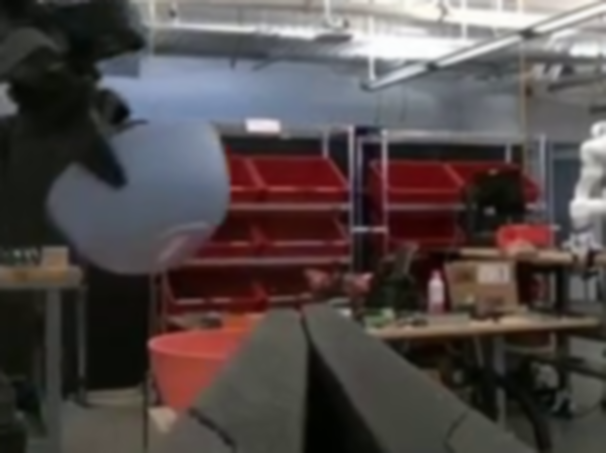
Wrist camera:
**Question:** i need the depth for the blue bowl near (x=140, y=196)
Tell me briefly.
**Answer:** Close to 2.0 ft.

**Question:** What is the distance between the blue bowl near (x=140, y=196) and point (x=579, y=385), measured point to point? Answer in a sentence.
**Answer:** The distance is about 14.3 ft.

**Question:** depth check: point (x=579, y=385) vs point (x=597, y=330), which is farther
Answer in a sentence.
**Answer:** My answer is point (x=579, y=385).

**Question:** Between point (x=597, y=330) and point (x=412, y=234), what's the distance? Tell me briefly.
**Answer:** About 5.2 ft.

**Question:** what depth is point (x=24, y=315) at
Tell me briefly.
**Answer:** Depth: 11.1 ft.

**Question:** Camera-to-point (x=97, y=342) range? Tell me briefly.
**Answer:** Roughly 14.4 ft from the viewpoint.

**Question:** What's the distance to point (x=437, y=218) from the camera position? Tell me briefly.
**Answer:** About 16.6 ft from the camera.

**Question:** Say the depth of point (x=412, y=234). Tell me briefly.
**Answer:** Around 16.4 ft.

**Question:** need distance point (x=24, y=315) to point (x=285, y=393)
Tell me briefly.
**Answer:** Estimated: 11.6 ft.

